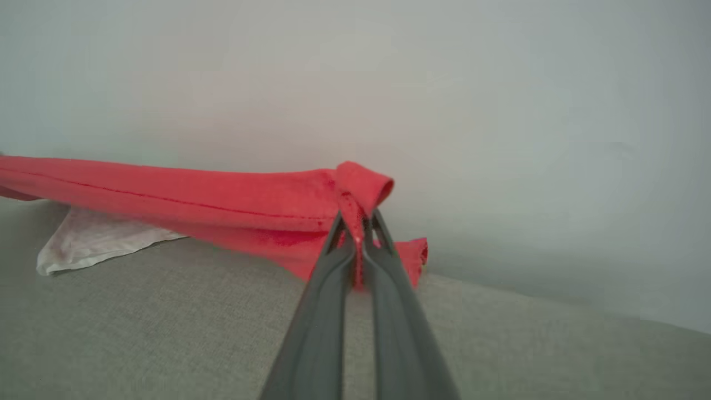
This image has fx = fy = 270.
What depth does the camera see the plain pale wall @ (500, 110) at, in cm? 25.7
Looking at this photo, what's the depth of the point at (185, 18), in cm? 25.6
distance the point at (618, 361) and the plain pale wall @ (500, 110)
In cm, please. 22.8
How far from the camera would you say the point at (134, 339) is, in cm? 19.1
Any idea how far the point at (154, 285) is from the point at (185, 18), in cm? 25.2
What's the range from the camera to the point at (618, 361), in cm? 19.3
